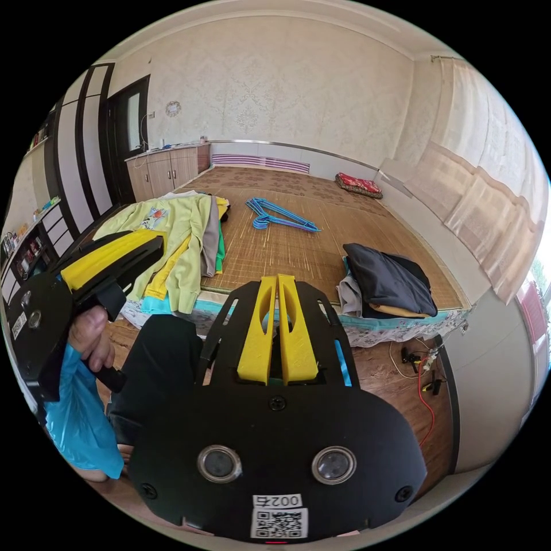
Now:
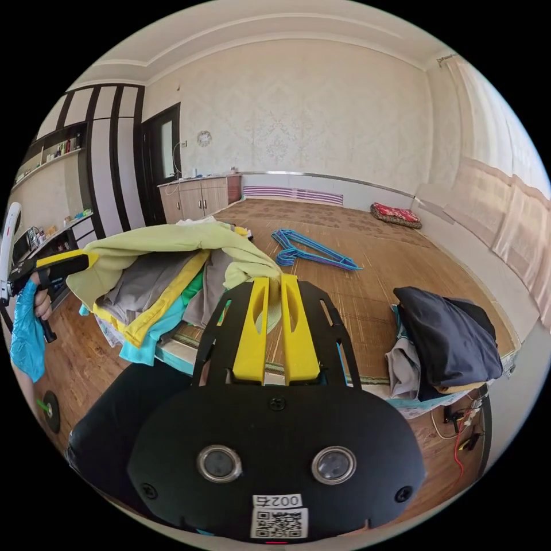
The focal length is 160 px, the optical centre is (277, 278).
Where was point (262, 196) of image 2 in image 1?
[231, 163]
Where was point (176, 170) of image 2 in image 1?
[142, 142]
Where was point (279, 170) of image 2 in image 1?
[248, 139]
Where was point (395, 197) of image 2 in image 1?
[360, 168]
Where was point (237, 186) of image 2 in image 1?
[206, 154]
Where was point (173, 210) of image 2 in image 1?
[141, 183]
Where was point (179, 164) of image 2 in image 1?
[146, 135]
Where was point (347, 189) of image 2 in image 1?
[314, 159]
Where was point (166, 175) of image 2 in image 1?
[132, 147]
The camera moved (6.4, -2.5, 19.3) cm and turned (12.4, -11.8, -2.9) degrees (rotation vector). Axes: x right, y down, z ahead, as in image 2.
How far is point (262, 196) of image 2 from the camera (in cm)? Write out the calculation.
Match in image 1: (231, 163)
Lens distortion: too large to triangulate
Depth by eye ~ 217.2 cm
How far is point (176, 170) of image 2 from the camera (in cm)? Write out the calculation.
Match in image 1: (142, 142)
Lens distortion: too large to triangulate
Depth by eye ~ 217.0 cm
